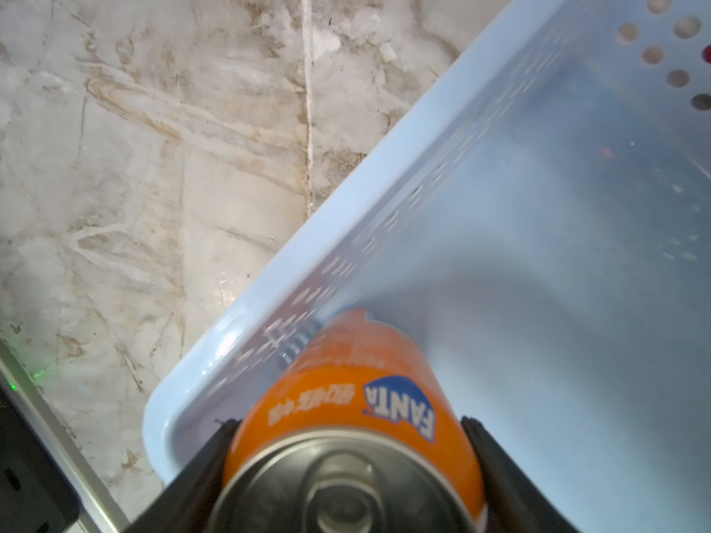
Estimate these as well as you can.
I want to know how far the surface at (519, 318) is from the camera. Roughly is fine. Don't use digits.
One hundred sixty-two millimetres
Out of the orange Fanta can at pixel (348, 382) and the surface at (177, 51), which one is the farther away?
The surface at (177, 51)
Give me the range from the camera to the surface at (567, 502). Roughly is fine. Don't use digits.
One hundred fifty-nine millimetres
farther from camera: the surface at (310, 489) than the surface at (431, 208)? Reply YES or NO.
NO
